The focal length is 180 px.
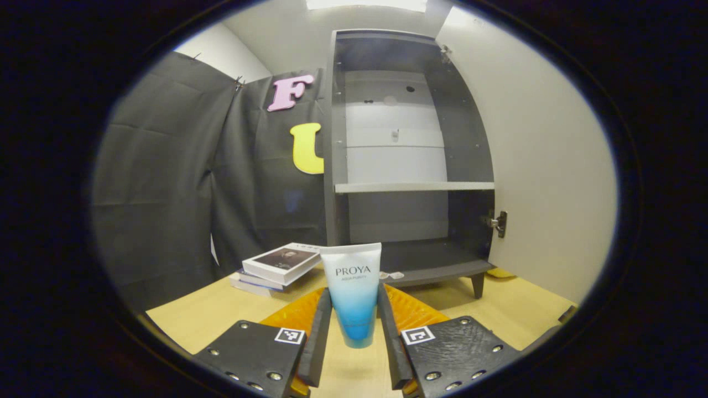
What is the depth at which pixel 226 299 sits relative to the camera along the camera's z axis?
1.169ft

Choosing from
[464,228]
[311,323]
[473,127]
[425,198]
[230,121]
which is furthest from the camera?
[230,121]

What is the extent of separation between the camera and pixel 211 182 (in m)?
0.770

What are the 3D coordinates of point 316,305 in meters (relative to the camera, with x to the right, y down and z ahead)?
(-0.026, 0.087, 0.108)

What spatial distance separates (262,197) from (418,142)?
798 millimetres

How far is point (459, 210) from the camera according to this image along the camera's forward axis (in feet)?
1.603

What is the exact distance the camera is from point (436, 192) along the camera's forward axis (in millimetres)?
573

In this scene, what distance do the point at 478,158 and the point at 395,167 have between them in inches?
11.56

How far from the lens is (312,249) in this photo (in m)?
0.636

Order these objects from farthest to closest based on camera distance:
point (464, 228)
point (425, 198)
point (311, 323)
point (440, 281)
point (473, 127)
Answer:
point (425, 198) → point (464, 228) → point (473, 127) → point (440, 281) → point (311, 323)

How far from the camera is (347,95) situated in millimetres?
597

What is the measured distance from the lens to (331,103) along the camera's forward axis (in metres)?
0.312

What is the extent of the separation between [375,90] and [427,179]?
468 millimetres

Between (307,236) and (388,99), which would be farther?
(307,236)

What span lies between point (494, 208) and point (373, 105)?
582 mm

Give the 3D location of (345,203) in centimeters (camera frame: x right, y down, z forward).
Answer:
(-1.9, 0.3, 50.5)

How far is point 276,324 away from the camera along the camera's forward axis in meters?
0.076

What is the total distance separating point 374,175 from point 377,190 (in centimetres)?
30.9

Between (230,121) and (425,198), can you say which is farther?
(230,121)

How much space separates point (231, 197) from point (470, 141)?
111.2 centimetres

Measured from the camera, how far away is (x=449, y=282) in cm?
46.9

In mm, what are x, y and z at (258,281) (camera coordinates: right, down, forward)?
(-285, 271, 430)

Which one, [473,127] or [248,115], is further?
[248,115]
